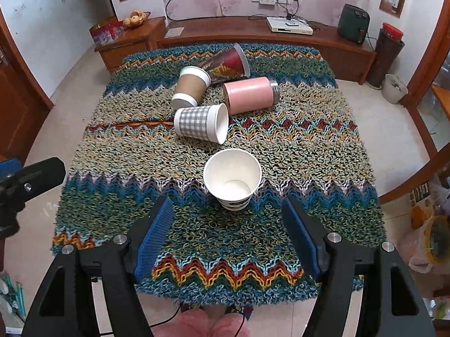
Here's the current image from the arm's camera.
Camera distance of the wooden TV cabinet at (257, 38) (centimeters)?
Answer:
122.9 centimeters.
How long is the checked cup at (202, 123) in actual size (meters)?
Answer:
0.104 meters.
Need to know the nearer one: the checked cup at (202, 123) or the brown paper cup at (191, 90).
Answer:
The checked cup.
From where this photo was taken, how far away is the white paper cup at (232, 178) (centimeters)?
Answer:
28.5 centimeters.
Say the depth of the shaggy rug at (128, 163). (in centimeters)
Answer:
35.6 centimeters.
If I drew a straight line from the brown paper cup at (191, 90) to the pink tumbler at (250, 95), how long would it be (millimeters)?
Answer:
119 millimeters.
